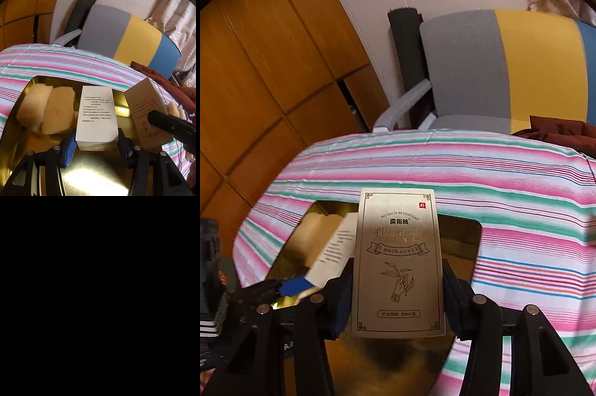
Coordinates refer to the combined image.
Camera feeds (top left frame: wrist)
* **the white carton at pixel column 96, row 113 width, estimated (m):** 0.049
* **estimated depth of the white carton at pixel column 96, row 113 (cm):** 12.0
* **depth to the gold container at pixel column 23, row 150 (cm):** 11.2
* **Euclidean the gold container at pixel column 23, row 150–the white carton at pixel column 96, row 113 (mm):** 150
